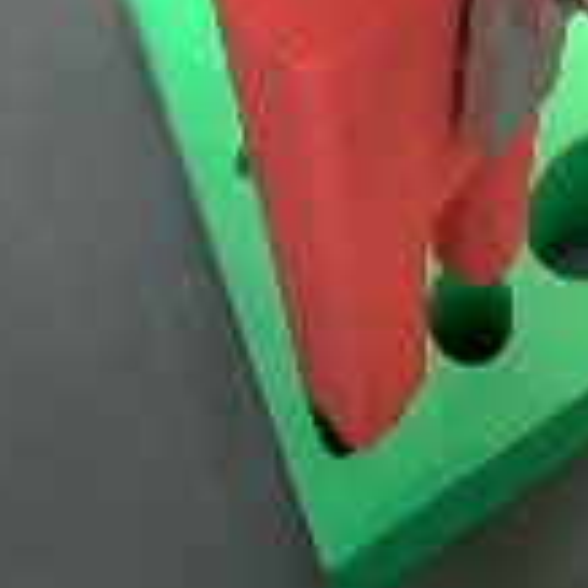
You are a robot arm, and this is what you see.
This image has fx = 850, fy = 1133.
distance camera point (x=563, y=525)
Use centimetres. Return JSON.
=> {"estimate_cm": 27.9}
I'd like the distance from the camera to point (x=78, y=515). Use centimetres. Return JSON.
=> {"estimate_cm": 30.7}
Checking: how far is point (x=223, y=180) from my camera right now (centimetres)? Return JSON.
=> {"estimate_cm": 28.5}
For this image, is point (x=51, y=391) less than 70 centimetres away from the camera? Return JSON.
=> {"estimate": true}
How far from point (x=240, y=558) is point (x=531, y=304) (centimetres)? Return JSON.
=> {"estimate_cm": 11.7}
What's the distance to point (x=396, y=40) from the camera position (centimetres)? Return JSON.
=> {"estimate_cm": 11.9}
